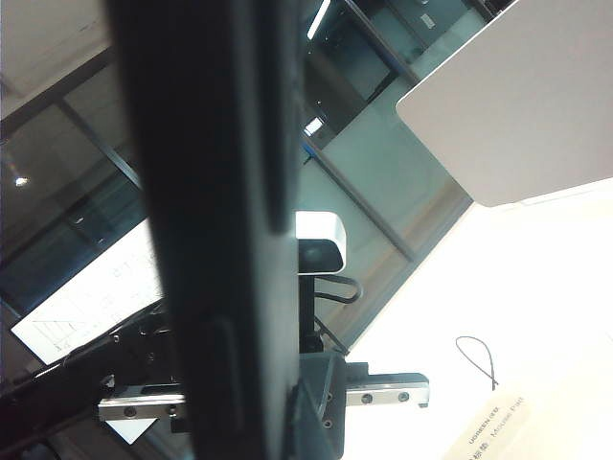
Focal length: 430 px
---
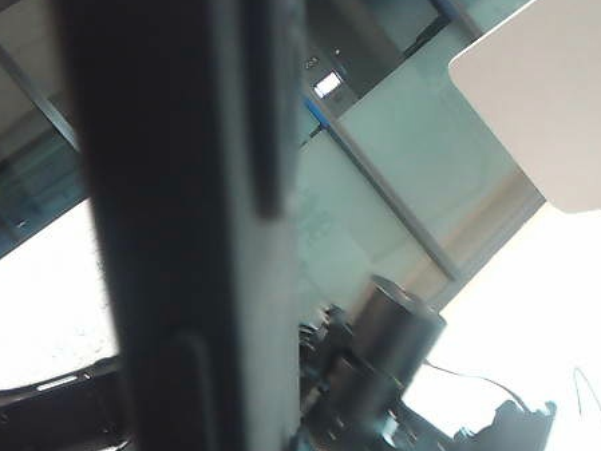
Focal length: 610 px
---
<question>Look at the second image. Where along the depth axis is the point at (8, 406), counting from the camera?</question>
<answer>It's roughly 0.39 m from the lens.</answer>
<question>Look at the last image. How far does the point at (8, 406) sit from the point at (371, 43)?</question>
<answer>Close to 3.29 m.</answer>
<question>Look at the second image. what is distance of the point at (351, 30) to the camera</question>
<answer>About 3.41 m from the camera.</answer>
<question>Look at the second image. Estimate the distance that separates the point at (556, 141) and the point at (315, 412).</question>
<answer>Approximately 0.70 m.</answer>
